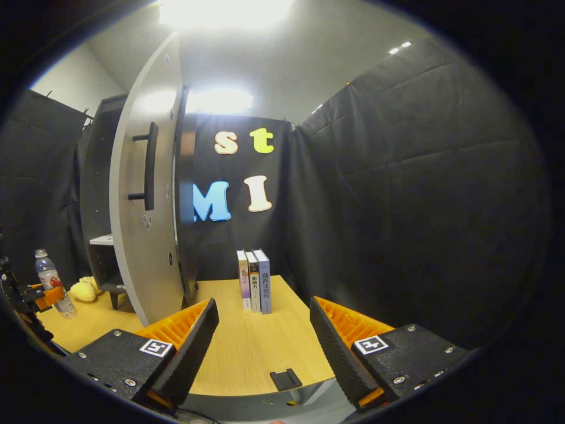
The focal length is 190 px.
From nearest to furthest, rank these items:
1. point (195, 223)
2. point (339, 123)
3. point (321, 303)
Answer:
point (321, 303) < point (339, 123) < point (195, 223)

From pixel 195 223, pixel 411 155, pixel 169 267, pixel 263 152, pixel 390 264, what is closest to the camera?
pixel 169 267

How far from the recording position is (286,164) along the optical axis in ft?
4.509

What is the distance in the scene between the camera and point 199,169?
1126 millimetres

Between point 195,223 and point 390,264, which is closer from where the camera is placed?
point 390,264

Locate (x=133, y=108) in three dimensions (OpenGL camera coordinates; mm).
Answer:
(-187, 157, -149)

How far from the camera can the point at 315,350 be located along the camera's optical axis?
384 mm

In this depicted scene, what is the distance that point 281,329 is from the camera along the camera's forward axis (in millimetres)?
495

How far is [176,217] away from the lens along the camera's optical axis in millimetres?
471

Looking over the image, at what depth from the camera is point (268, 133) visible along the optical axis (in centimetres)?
138.8

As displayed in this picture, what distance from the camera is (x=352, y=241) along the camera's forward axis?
2.843 ft

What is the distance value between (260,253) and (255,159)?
34.81 inches

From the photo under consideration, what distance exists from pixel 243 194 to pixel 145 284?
1.040m

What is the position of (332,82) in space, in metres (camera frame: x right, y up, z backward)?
(0.800, 2.142, -2.072)

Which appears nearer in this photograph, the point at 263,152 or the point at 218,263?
the point at 218,263

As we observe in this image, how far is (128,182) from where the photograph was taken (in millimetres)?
180

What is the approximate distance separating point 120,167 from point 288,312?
690mm

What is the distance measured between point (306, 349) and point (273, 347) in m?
0.095

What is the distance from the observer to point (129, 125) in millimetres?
154

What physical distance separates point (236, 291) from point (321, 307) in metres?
0.751

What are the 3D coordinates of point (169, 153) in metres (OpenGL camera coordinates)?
(-0.297, 0.182, -0.412)

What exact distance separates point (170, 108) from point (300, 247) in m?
1.049

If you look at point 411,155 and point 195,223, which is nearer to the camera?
point 411,155
